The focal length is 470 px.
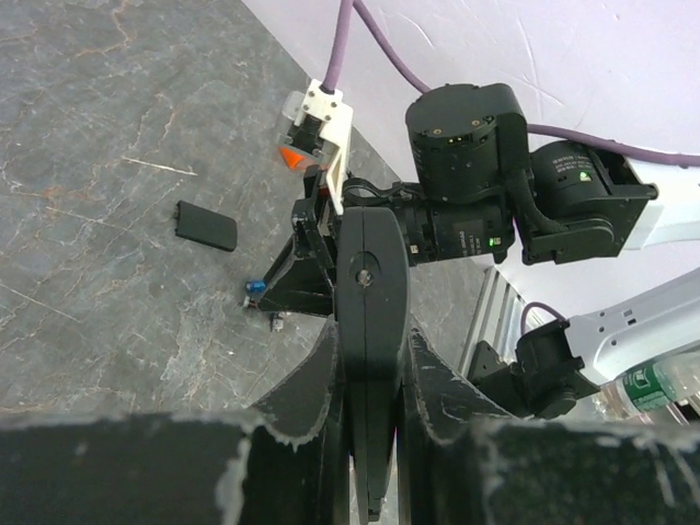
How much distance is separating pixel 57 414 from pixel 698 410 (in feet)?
4.898

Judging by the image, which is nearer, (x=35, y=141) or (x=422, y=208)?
(x=422, y=208)

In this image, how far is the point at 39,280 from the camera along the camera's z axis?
12.98 inches

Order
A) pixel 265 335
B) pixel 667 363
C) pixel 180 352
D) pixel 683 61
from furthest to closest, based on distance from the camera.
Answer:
pixel 667 363
pixel 683 61
pixel 265 335
pixel 180 352

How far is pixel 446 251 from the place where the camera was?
325 mm

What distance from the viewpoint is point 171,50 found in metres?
0.551

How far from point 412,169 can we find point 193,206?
0.428 metres

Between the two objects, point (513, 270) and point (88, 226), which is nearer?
point (88, 226)

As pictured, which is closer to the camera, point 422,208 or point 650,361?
point 422,208

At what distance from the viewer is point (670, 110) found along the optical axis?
614mm

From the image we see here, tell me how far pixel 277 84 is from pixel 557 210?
1.605 feet

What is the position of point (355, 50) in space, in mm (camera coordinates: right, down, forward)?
(10, -329, 737)

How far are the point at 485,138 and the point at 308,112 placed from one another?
0.107m

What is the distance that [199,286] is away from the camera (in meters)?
0.410

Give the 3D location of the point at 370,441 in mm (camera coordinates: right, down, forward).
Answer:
(5, 39, 102)

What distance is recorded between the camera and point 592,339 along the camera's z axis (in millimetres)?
465

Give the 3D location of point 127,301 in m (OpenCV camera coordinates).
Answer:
(-0.164, 0.029, 0.361)

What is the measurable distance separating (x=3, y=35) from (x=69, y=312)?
0.260 meters

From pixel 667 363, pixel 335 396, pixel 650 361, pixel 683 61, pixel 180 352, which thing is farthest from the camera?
pixel 667 363

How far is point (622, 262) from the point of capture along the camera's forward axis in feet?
2.412

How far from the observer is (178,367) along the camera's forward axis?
360mm

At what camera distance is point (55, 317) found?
32.3 centimetres

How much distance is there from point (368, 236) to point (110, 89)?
46.3cm
